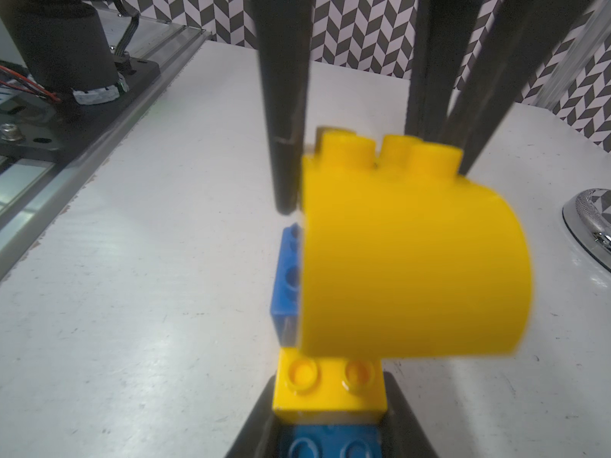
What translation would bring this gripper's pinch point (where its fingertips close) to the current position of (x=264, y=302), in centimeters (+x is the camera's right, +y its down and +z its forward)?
(-2.8, -1.4, 5.1)

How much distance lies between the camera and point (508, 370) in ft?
0.481

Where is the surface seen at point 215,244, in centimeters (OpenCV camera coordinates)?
(-5.8, 0.9, 16.4)

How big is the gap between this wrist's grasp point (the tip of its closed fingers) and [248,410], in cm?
3.9

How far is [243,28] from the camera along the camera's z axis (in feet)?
1.495

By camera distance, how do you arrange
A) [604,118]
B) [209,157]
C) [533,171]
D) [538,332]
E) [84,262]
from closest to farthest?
[84,262], [538,332], [209,157], [533,171], [604,118]

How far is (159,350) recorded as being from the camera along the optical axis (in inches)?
4.63

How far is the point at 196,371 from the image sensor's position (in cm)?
11.5

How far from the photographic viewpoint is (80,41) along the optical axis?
0.661 feet

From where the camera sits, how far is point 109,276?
137 mm

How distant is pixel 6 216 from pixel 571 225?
44.8 cm

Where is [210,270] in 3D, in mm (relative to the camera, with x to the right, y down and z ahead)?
(-56, 23, 151)

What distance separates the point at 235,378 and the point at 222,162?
0.165 m

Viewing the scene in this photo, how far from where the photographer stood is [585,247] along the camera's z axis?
238 mm

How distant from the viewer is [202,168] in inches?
8.35

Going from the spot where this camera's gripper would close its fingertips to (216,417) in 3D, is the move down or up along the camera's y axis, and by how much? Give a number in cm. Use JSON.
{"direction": "down", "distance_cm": 2.0}

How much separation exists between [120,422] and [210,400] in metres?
0.034

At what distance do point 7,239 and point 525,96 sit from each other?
838 mm

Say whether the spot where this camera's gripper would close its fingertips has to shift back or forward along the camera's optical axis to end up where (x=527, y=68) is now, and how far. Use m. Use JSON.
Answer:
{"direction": "back", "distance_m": 0.038}

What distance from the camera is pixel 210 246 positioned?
0.162 metres

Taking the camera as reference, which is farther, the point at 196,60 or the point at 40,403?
the point at 196,60

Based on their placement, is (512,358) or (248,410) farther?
(512,358)

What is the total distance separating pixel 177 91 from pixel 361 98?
26.5 cm

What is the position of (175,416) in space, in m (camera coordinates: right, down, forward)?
(-0.054, 0.072, 0.103)

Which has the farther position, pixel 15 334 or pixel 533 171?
pixel 533 171

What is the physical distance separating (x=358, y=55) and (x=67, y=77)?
45.5 centimetres

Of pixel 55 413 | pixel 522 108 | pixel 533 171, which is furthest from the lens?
pixel 522 108
